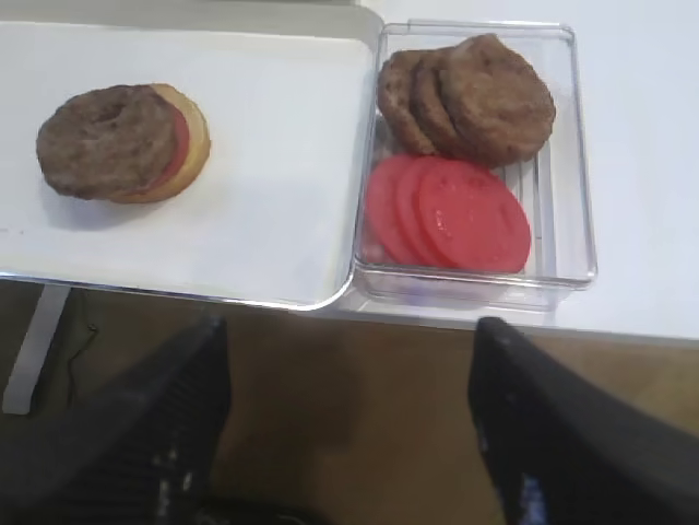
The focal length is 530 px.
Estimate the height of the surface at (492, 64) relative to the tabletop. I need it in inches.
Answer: 2.1 inches
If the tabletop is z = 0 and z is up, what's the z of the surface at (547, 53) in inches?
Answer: 1.5 inches
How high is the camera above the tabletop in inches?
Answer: 12.7 inches
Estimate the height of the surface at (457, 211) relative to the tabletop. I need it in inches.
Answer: 1.4 inches
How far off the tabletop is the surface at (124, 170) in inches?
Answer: 1.7 inches
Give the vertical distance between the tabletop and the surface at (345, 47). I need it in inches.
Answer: 0.0 inches
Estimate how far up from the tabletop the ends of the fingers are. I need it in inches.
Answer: 8.0 inches
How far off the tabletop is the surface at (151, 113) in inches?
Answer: 1.7 inches
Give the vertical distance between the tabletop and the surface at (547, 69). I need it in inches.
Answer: 1.1 inches
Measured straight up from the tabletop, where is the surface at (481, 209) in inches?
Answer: 1.1 inches
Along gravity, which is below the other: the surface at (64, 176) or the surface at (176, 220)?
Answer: The surface at (176, 220)
